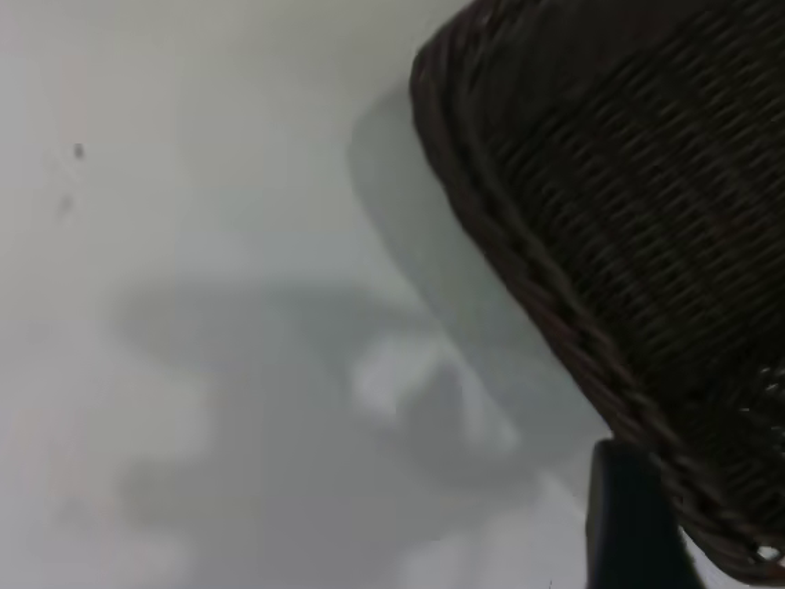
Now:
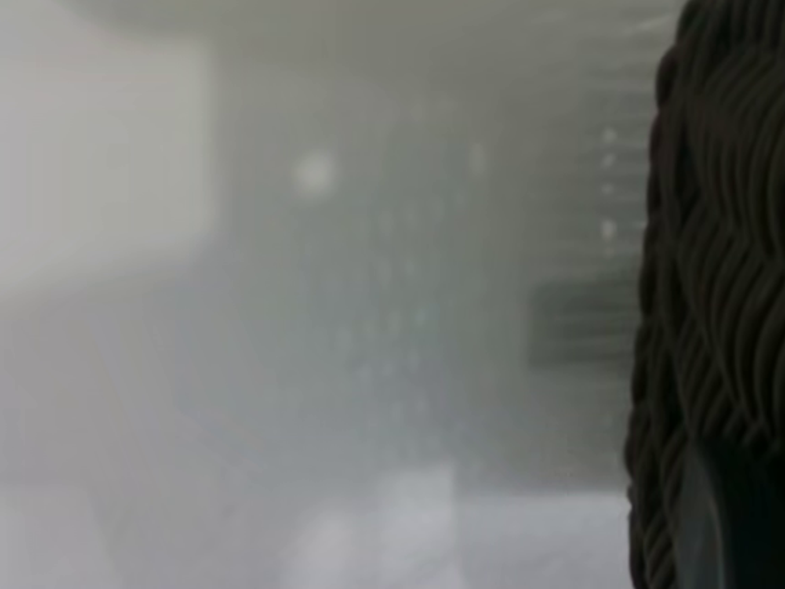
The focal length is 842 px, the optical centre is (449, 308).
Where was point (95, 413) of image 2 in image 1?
[410, 218]
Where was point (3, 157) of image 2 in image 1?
[406, 80]
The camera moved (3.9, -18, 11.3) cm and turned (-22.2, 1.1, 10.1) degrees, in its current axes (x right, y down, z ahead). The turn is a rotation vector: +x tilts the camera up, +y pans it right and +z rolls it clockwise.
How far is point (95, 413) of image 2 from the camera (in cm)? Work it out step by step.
Match in image 1: (410, 218)
Lens distortion: small
With the camera's turn undone = (410, 218) rotated by (22.2, -1.1, -10.1) degrees = (339, -132)
Shift in y = -132 − 413 = -545 px
Pixels from centre = -132 − 308 = -440 px
Depth = (focal length × move down − pixels from centre × move ahead) ÷ shift = (842 × (-18) − (-440) × 11.3) ÷ (-545) = (-15156 − (-4972)) ÷ (-545) = -10184 ÷ (-545) = 18.7 cm
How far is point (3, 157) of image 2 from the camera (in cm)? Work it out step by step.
Match in image 1: (406, 80)
Lens distortion: small
With the camera's turn undone = (406, 80) rotated by (22.2, -1.1, -10.1) degrees = (298, -317)
Shift in y = -317 − 157 = -474 px
Pixels from centre = -317 − 308 = -625 px
Depth = (focal length × move down − pixels from centre × move ahead) ÷ shift = (842 × (-18) − (-625) × 11.3) ÷ (-474) = (-15156 − (-7062.5)) ÷ (-474) = -8093.5 ÷ (-474) = 17.1 cm
